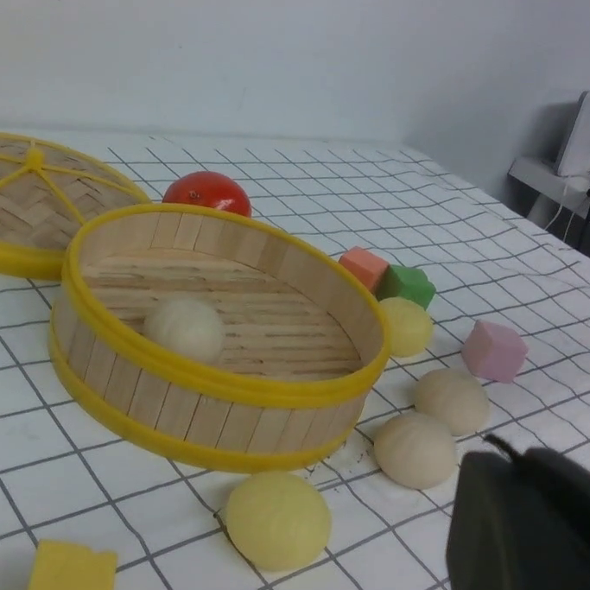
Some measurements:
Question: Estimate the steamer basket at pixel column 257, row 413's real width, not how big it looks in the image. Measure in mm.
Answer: About 195 millimetres, judging by the image.

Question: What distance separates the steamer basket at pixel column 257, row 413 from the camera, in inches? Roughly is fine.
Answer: The camera is 17 inches from the steamer basket at pixel column 257, row 413.

